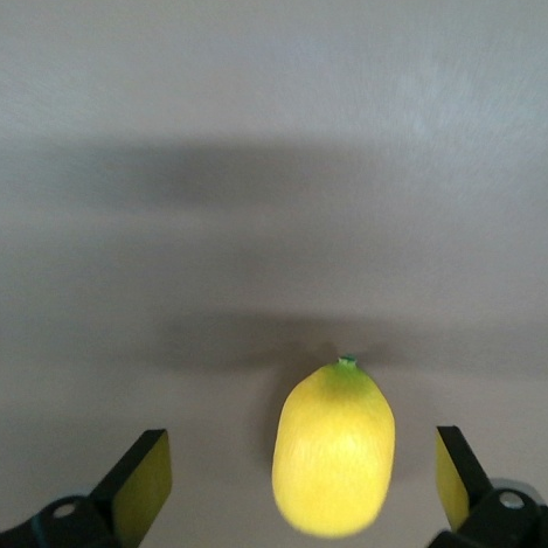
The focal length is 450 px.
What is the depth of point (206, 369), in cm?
26.0
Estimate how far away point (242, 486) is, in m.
0.282
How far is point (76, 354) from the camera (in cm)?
25.9
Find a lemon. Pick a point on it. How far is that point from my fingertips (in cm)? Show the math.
Where the fingertips would meet: pixel (303, 434), depth ≈ 16.4 cm
Lemon: pixel (334, 449), depth ≈ 19.9 cm
Forward = object depth - fingertip depth = 19.9 - 16.4 = 3.5 cm
Right of the fingertips ≈ 1.1 cm
Down from the fingertips ≈ 2.0 cm
Straight-line distance = √(forward² + right² + down²) = √(3.5² + 1.1² + 2.0²) = 4.2 cm
